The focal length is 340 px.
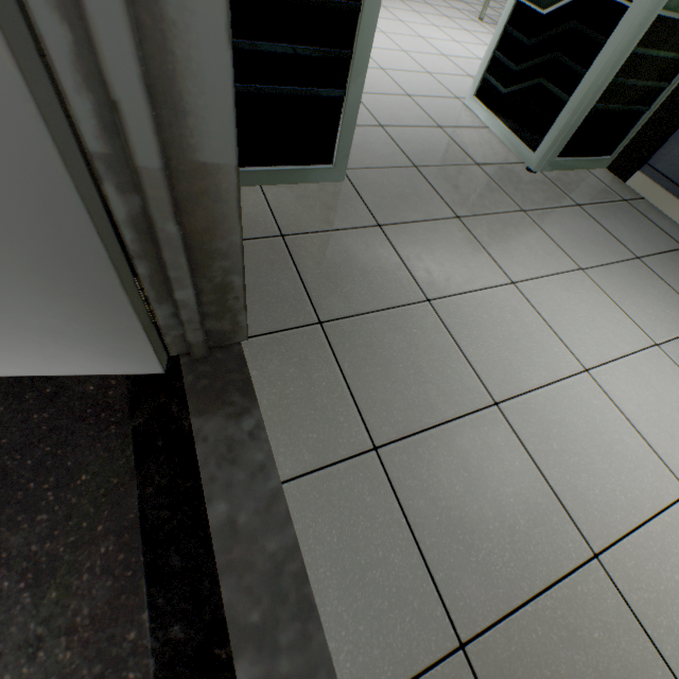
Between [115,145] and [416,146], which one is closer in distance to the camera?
[115,145]

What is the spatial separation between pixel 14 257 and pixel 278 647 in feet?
3.20

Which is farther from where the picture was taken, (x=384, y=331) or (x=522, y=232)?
(x=522, y=232)

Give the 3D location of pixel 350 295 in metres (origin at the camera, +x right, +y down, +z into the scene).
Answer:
(0.05, -0.18, 1.40)

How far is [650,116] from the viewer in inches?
93.0

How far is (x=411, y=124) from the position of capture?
2.45 meters

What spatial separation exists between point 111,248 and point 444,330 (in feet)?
3.74

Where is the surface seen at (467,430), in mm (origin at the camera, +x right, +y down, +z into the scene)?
(433, 307, 1150)

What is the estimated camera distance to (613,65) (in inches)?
75.0

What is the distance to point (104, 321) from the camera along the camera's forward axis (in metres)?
0.82

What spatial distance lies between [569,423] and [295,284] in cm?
116

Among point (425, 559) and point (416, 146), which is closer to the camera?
point (425, 559)

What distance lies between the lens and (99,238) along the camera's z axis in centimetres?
63

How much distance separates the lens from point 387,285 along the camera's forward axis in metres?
1.47

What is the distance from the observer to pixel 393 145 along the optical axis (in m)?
2.21

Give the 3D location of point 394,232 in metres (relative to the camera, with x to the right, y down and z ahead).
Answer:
(0.27, -0.53, 1.69)

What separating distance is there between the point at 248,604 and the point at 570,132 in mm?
2958

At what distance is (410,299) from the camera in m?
1.45

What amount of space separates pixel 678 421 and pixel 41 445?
2.17 metres

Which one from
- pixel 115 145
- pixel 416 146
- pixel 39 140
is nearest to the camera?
pixel 39 140

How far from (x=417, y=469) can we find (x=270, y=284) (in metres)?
0.86

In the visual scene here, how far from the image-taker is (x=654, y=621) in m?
0.93

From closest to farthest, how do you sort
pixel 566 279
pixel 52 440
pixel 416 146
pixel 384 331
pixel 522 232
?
1. pixel 52 440
2. pixel 384 331
3. pixel 566 279
4. pixel 522 232
5. pixel 416 146
